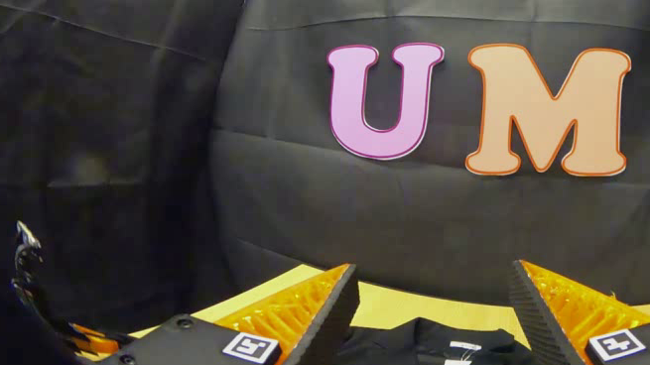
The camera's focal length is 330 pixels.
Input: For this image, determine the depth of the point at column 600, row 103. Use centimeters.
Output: ~45.0 centimeters
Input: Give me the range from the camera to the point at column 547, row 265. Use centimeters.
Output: ~55.6 centimeters
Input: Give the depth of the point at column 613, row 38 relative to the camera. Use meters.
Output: ~0.402 meters
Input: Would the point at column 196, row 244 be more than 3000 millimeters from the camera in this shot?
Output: no
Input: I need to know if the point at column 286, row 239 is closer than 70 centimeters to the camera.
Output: no
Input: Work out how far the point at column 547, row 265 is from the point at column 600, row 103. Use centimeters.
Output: ~40.8 centimeters
